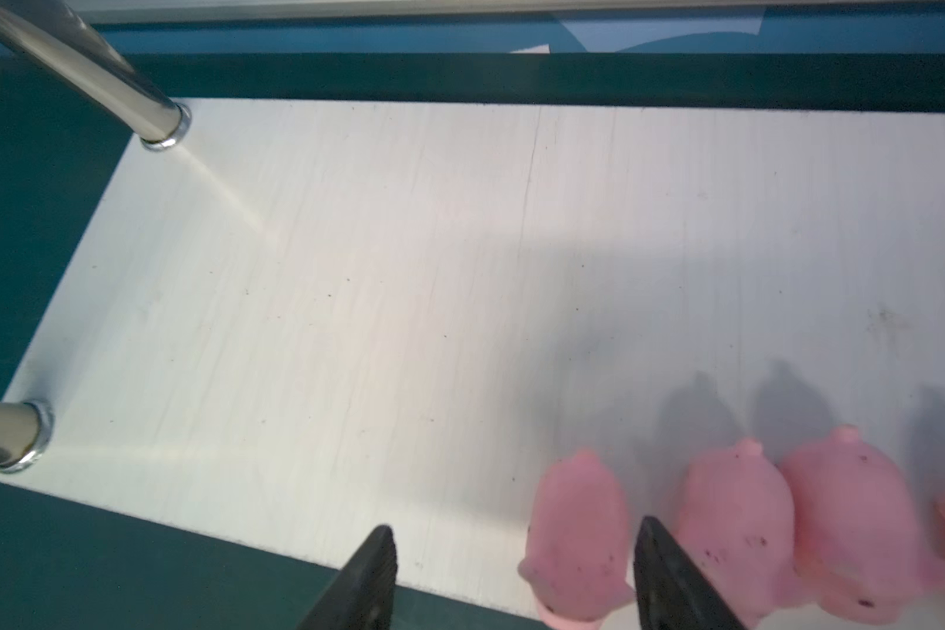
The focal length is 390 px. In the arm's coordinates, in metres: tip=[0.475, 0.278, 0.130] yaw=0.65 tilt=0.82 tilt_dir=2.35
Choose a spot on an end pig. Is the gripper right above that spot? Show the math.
End pig: at (579, 531)
Going straight down, the gripper lands at: (518, 526)
Offset right in the image ≈ 0.020 m
Offset up in the image ≈ 0.001 m
Image right, in the arm's axes = (cos(yaw), sin(yaw)) = (cos(0.65), sin(0.65)) = (0.796, 0.605)
Image up, in the arm's axes = (-sin(yaw), cos(yaw)) = (-0.605, 0.796)
Move = offset right * image right + offset up * image up = 0.020 * (0.796, 0.605) + 0.001 * (-0.605, 0.796) = (0.015, 0.013) m
New position = tip + move = (0.475, 0.278) + (0.015, 0.013) = (0.490, 0.291) m
Length of the move = sqrt(0.015^2 + 0.013^2) = 0.01985 m
Lined up (within 0.02 m)? 0.01985 < 0.02, so yes
